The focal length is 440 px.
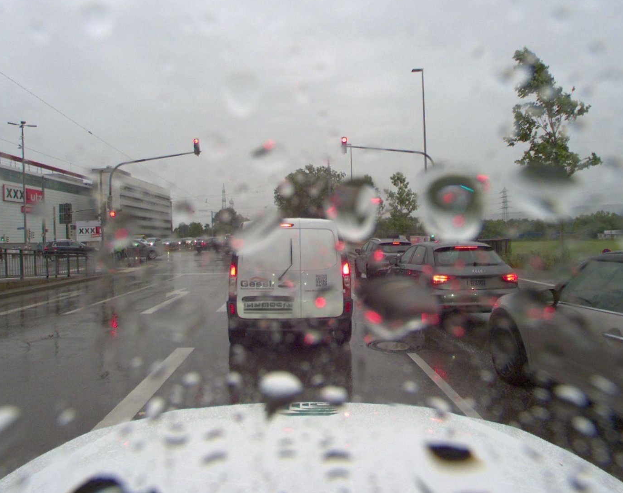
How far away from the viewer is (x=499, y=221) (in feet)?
73.7

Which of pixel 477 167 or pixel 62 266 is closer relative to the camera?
pixel 62 266

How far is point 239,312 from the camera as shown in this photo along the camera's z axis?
19.2 feet

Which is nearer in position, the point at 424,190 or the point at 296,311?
the point at 296,311

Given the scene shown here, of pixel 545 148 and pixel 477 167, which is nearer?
pixel 545 148

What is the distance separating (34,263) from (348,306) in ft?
41.0

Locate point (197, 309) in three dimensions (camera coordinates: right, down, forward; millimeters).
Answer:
(-1498, 817, 5762)

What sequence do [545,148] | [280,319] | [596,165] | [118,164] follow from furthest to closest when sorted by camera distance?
[118,164] → [545,148] → [596,165] → [280,319]

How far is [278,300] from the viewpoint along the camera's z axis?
591 centimetres

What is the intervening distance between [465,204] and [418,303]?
667 inches

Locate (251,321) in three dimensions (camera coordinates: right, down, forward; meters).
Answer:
(-0.79, 0.97, 5.82)

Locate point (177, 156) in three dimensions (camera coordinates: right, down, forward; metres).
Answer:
(-7.05, -4.68, 22.80)

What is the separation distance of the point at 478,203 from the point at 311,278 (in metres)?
19.1

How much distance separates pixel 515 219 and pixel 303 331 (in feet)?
63.9

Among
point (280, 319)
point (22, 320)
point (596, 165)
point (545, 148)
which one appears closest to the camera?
point (280, 319)

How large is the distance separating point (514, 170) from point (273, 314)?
19.8 metres

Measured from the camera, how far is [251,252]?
5.90 meters

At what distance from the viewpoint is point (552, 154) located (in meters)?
16.4

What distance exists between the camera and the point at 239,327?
19.1ft

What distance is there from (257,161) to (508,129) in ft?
48.1

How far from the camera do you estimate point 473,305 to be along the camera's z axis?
7368 mm

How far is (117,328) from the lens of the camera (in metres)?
22.6

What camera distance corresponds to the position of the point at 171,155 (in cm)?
2282
